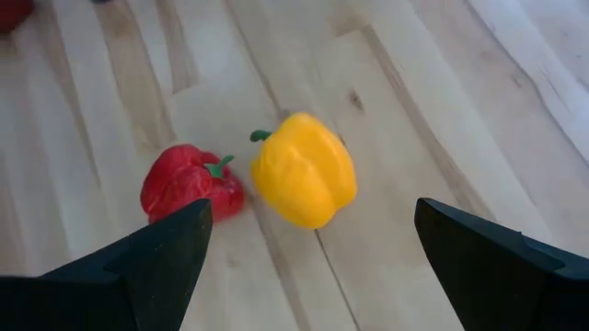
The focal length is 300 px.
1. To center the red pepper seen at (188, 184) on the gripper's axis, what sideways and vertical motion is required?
Move the gripper 8.7 centimetres to the left and 3.4 centimetres down.
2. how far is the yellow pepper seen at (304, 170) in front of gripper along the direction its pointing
9.5 centimetres from the fingertips.
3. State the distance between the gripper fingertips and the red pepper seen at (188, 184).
14.1 centimetres, roughly.
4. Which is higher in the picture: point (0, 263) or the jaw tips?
In the picture, the jaw tips appear higher than point (0, 263).
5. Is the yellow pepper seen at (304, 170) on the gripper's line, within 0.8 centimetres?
No
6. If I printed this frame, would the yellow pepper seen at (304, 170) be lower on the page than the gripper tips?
No.
